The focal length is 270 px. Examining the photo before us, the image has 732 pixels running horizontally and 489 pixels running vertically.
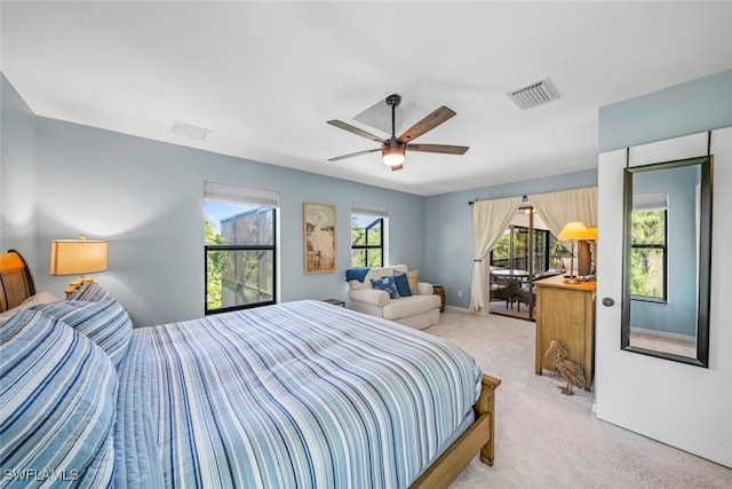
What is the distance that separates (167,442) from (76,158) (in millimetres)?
2918

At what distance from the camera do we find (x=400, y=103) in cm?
214

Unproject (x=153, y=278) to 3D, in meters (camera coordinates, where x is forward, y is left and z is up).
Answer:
(2.87, 2.23, -0.36)

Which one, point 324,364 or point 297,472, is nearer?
point 297,472

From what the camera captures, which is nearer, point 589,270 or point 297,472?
point 297,472

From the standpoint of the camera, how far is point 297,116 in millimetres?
2355

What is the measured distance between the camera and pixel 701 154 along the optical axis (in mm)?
1783

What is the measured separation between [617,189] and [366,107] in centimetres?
203

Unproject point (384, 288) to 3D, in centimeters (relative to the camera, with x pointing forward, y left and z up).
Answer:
(444, -31, -71)

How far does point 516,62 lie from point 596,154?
8.25 ft

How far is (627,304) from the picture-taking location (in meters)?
2.02

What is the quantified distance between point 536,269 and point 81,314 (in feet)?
22.3

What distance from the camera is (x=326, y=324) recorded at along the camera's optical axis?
6.88 ft

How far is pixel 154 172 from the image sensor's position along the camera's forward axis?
2879 mm

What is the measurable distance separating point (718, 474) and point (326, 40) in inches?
135

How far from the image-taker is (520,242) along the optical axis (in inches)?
235

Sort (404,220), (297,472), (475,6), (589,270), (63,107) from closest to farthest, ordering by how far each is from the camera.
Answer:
(297,472)
(475,6)
(63,107)
(589,270)
(404,220)

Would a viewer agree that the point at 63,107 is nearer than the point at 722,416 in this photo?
No

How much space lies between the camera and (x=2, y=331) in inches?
37.0

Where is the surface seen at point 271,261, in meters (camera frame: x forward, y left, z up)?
(3.91, 1.35, -0.25)

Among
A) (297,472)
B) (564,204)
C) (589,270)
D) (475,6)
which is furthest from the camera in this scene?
(564,204)

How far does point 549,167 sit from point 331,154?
10.3ft

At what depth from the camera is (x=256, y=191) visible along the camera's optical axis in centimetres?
361
